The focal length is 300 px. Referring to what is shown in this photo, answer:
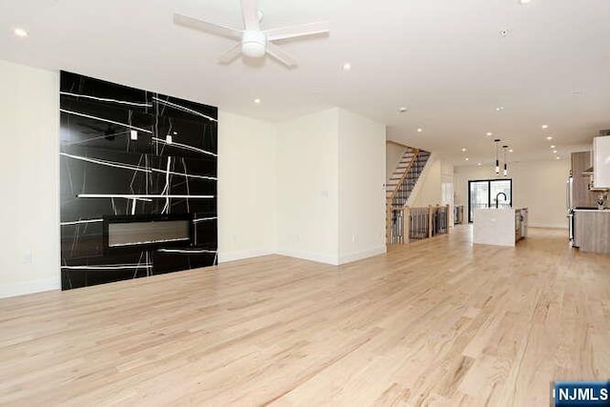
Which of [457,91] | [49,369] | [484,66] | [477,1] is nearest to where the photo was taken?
[49,369]

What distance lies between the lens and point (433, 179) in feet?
36.6

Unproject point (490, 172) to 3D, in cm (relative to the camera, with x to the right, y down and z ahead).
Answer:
(840, -138, 1360)

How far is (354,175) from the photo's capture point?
581 centimetres

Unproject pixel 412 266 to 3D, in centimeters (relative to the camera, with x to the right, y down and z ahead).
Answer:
(189, 111, 528)

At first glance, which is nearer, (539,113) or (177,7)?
(177,7)

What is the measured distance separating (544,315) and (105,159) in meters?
5.71

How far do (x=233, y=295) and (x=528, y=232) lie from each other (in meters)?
11.0

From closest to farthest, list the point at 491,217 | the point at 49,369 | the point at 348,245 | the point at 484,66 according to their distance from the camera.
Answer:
1. the point at 49,369
2. the point at 484,66
3. the point at 348,245
4. the point at 491,217

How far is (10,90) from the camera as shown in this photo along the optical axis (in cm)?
371

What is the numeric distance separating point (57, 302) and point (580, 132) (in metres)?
10.6

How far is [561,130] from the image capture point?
7062 millimetres

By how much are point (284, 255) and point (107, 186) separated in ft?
11.2

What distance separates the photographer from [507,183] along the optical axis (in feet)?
43.4

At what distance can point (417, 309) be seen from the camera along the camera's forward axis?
127 inches

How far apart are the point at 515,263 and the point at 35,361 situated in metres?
6.69

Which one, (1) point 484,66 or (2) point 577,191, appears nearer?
(1) point 484,66

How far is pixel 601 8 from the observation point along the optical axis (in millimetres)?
2557

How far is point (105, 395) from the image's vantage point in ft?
5.95

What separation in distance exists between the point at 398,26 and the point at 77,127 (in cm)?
422

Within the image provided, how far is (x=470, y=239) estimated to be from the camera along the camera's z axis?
8.66 meters

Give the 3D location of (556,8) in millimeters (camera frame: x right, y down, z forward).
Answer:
(2139, -1664, 2557)

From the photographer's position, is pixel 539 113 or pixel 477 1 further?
pixel 539 113
